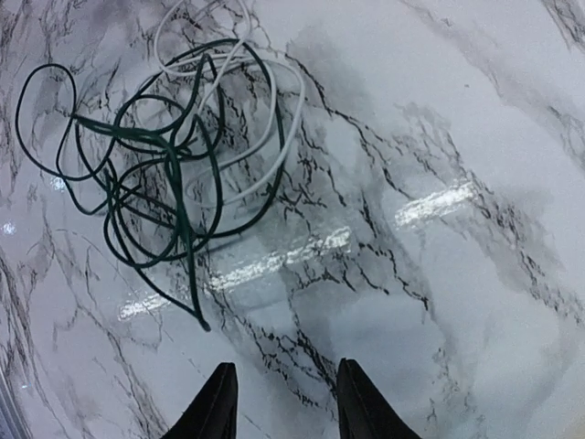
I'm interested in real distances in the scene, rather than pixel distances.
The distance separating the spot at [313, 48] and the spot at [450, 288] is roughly 116 millimetres.
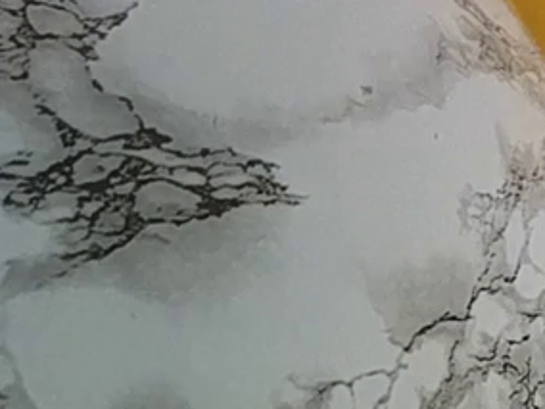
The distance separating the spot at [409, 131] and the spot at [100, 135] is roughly 108 millimetres.
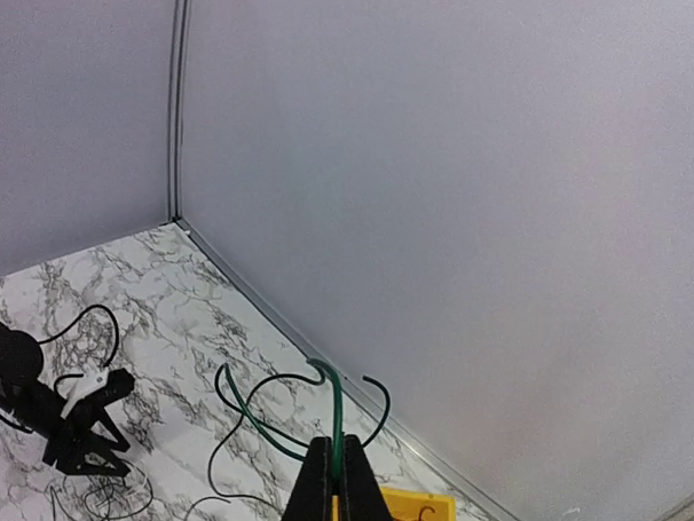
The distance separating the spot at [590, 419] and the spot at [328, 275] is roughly 442 millimetres.
